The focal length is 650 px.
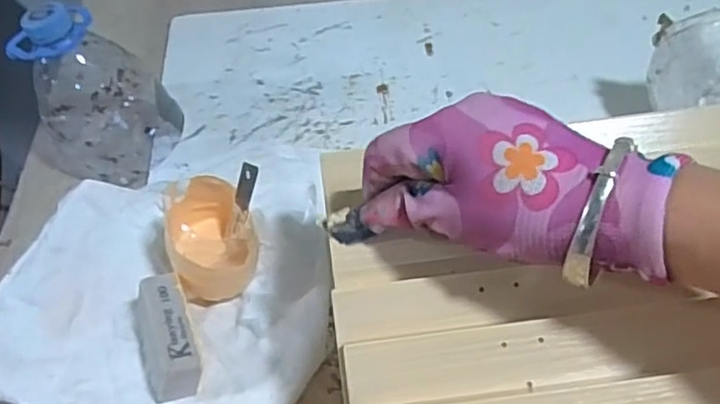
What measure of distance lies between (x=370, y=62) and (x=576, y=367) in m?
0.369

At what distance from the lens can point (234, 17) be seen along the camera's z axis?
25.53 inches

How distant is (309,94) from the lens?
56.6 centimetres

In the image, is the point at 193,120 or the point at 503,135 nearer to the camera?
the point at 503,135

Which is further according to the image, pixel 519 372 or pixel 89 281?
pixel 89 281

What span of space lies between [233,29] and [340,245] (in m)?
0.375

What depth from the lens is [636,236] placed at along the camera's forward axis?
0.242m

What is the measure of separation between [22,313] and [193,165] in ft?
0.536

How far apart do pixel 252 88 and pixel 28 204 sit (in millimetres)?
205

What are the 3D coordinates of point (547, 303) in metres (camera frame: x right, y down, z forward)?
(0.088, 0.048, 0.305)

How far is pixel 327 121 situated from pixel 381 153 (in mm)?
256

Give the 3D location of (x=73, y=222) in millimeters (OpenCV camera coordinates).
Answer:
(-202, 14, 456)

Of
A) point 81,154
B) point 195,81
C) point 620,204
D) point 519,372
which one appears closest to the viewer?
point 620,204

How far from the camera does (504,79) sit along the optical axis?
1.868 ft

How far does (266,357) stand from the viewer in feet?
1.320

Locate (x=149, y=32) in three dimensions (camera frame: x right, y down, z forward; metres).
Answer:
(-0.214, -0.172, 0.659)

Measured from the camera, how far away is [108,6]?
0.689 m

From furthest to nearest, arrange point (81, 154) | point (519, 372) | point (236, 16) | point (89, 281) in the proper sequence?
point (236, 16) → point (81, 154) → point (89, 281) → point (519, 372)

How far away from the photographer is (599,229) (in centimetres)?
24.9

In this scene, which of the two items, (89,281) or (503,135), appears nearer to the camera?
(503,135)

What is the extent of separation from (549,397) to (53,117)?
40.8 centimetres

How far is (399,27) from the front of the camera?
2.022 feet

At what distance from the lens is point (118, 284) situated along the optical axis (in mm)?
450
